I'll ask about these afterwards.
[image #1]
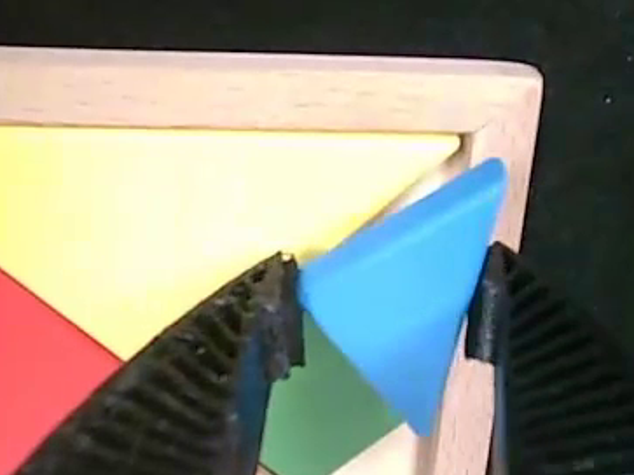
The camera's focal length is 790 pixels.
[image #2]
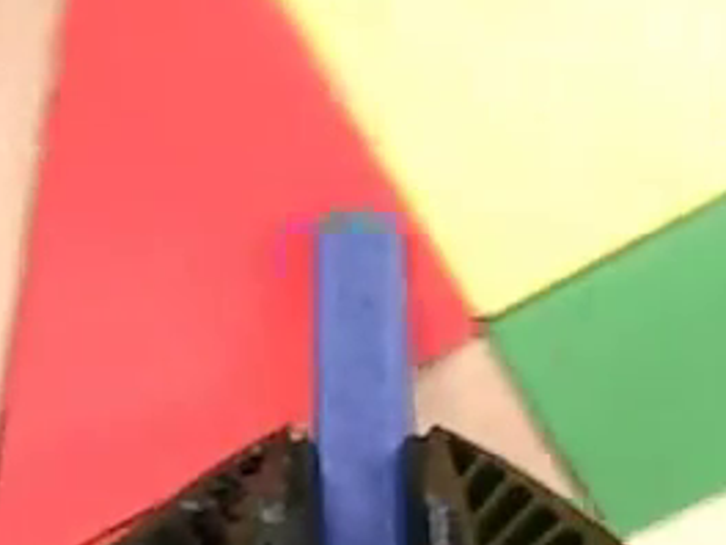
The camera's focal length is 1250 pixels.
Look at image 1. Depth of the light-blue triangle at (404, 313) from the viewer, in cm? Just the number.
12.1
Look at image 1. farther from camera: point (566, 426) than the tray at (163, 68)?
no
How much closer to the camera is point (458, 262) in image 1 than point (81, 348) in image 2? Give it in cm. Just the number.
2.7
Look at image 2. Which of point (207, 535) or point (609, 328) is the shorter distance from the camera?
point (207, 535)
